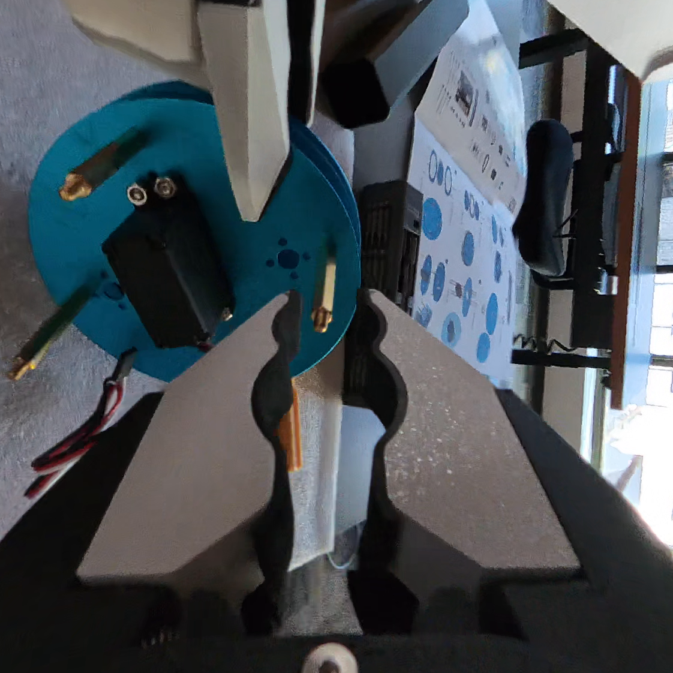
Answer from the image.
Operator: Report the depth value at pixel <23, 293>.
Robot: around 19.2cm
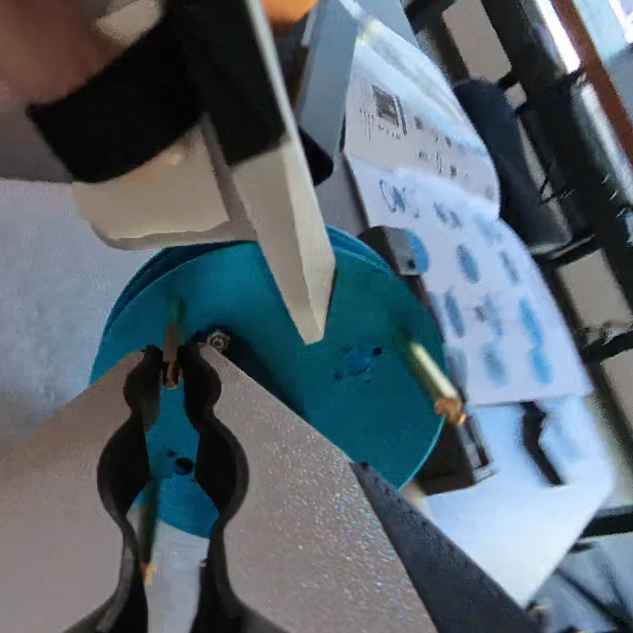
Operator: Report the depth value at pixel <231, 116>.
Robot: around 13.0cm
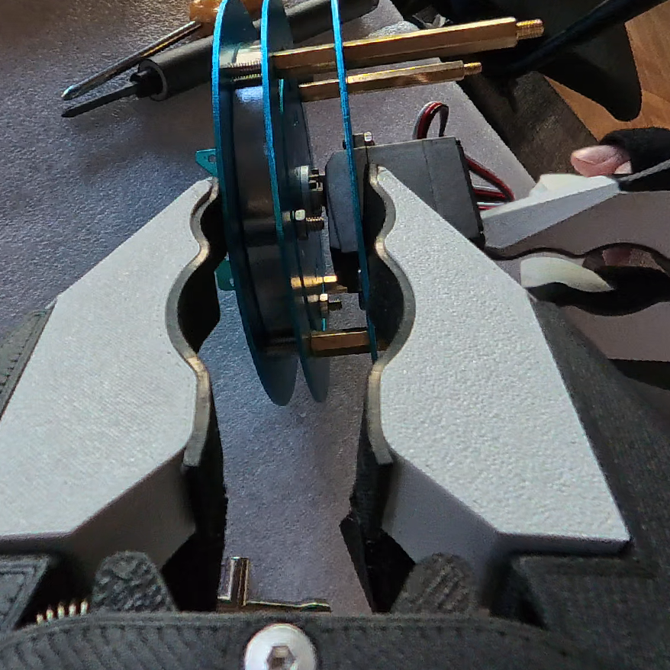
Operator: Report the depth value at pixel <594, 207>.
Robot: around 20.7cm
